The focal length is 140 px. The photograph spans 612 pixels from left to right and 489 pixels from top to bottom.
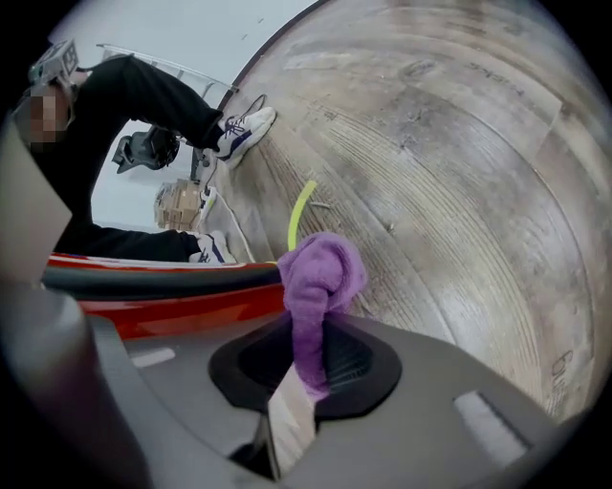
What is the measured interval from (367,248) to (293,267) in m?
0.114

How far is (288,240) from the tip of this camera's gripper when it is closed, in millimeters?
172

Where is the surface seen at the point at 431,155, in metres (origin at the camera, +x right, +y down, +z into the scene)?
(0.146, -0.102, 0.126)

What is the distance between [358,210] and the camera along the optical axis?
18.8 centimetres

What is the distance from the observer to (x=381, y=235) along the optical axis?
0.544ft

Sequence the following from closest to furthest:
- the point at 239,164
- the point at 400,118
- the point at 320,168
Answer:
the point at 400,118 < the point at 320,168 < the point at 239,164

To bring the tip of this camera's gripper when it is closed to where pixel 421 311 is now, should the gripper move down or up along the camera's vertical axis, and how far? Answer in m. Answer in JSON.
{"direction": "down", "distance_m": 0.026}

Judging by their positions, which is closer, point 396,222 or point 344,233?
point 396,222

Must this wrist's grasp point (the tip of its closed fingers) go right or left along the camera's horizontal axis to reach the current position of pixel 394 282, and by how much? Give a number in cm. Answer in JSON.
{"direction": "right", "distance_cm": 10.6}

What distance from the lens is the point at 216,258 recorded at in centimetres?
37.6

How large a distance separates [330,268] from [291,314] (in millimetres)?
42

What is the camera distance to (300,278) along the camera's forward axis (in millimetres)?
91

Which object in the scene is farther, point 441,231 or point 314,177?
point 314,177

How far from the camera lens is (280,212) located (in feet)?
0.955

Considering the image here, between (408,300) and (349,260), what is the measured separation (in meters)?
0.109

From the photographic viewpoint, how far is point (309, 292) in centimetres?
8.9

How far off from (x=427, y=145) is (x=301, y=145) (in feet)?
0.756

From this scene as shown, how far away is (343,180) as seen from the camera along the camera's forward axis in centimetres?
20.4

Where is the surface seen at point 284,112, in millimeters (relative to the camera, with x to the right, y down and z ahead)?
(-72, -373, 334)

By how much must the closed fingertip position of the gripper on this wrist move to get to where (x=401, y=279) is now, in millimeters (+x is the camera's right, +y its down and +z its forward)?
(112, -8, 39)

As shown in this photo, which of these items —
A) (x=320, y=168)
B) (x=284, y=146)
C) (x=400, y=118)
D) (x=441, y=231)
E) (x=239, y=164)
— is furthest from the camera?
(x=239, y=164)

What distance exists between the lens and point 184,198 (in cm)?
106.3

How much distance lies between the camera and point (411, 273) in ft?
0.457

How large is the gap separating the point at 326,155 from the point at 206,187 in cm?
69.3

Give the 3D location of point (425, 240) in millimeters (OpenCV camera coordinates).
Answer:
(127, 0, 133)

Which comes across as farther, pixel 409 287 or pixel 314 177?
pixel 314 177

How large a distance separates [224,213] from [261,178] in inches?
10.47
